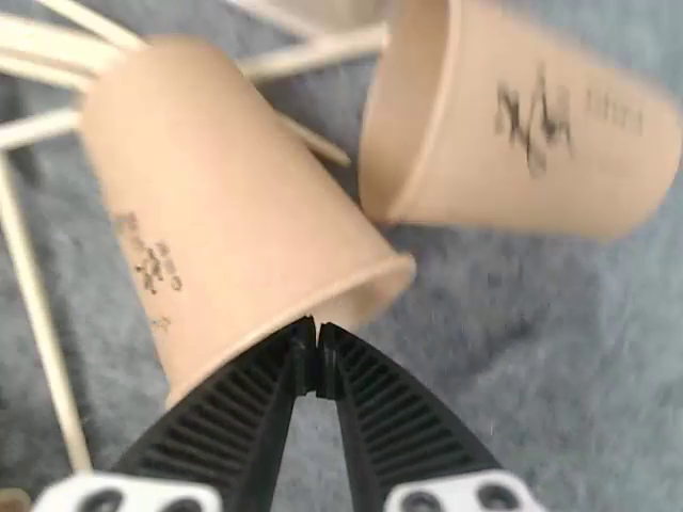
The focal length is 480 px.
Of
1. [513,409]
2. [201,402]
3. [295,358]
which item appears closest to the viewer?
[201,402]

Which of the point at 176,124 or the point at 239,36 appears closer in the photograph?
the point at 176,124

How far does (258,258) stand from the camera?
0.359 ft

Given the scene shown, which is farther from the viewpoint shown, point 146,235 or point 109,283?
point 109,283

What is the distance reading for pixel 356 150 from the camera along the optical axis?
0.188m

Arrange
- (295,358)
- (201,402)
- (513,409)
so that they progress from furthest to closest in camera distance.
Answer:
(513,409) > (295,358) > (201,402)

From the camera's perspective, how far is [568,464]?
0.643ft

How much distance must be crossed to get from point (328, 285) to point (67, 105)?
131 millimetres

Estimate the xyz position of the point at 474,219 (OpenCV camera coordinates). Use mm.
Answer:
(38, -12, 149)

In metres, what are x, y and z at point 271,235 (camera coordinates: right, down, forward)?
(-0.019, -0.005, 0.111)

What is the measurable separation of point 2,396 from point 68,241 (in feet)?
0.188

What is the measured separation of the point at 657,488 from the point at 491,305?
0.107 m

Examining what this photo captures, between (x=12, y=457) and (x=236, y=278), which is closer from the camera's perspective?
(x=236, y=278)

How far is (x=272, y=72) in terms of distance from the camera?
18.3 cm

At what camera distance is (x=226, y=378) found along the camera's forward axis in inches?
3.96

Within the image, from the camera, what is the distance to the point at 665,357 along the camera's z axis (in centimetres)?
20.5

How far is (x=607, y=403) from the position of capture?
0.200 metres

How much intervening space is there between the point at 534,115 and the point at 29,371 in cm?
18.2

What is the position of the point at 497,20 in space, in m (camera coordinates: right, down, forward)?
(0.038, -0.062, 0.127)

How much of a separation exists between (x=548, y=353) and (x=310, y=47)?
0.154 meters

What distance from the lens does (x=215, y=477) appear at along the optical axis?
8.0 centimetres

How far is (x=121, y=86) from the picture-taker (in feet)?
0.424

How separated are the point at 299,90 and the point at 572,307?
141 millimetres
